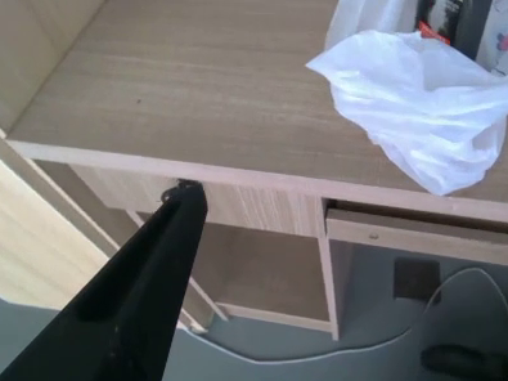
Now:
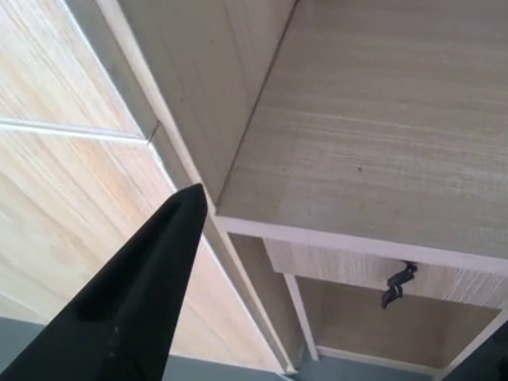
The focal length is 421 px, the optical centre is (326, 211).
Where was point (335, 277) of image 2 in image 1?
[154, 208]
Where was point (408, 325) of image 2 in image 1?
[305, 282]
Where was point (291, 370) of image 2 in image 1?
[198, 327]
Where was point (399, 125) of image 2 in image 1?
[185, 64]
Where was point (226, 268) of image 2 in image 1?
[49, 197]
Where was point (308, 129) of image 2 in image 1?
[107, 70]
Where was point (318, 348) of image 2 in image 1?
[220, 305]
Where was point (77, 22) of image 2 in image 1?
out of view
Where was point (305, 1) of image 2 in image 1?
out of view
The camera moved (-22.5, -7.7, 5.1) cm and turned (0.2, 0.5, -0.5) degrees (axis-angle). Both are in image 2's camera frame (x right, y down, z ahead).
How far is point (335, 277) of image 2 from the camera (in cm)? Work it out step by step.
Match in image 1: (154, 208)
Lens distortion: small
Without the rotation = (154, 208) rotated by (-0.2, -0.5, 0.5) degrees = (150, 208)
Shift in x = 150 − 335 = -185 px
Pixels from centre = 150 − 326 = -176 px
Depth = (focal length × move right − pixels from centre × move ahead) ÷ shift = (421 × (-22.5) − (-176) × 5.1) ÷ (-185) = (-9472.5 − (-897.6)) ÷ (-185) = -8574.9 ÷ (-185) = 46.4 cm
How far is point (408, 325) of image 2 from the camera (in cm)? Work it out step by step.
Match in image 1: (305, 282)
Lens distortion: small
Without the rotation = (305, 282) rotated by (-0.2, -0.5, 0.5) degrees = (301, 283)
Shift in x = 301 − 408 = -107 px
Pixels from centre = 301 − 326 = -25 px
Depth = (focal length × move right − pixels from centre × move ahead) ÷ shift = (421 × (-22.5) − (-25) × 5.1) ÷ (-107) = (-9472.5 − (-127.5)) ÷ (-107) = -9345 ÷ (-107) = 87.3 cm
